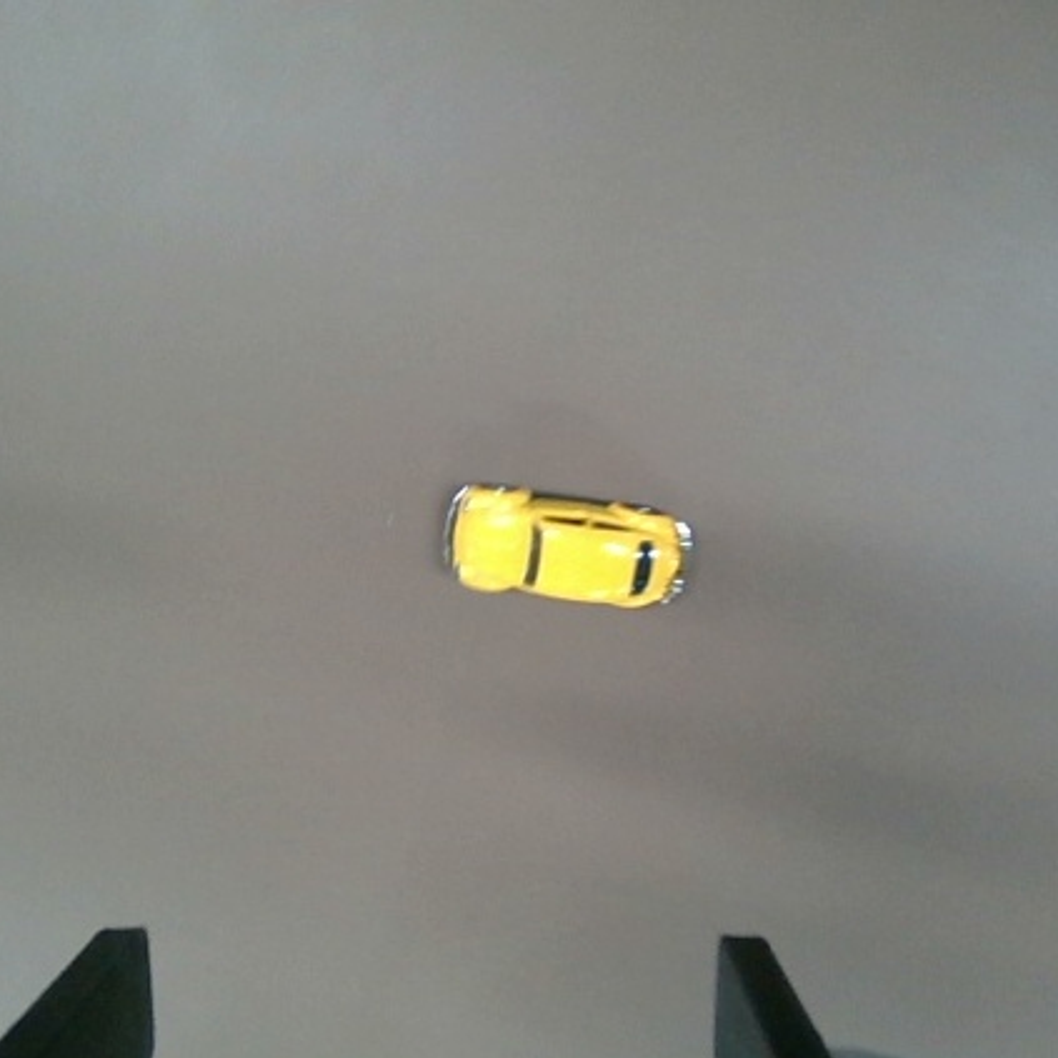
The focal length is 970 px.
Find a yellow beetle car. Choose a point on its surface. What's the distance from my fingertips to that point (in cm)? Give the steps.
Where the fingertips would meet: at (442, 956), depth ≈ 16.4 cm
Yellow beetle car: at (569, 549), depth ≈ 42.7 cm
Ahead = object depth - fingertip depth = 42.7 - 16.4 = 26.3 cm
Right of the fingertips ≈ 3.8 cm
Down from the fingertips ≈ -8.4 cm
Distance = sqrt(ahead^2 + right^2 + down^2) = sqrt(26.3^2 + 3.8^2 + (-8.4)^2) = 27.9 cm
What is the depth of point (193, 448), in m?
0.452
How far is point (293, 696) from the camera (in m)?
0.491
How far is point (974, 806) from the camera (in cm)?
49.7
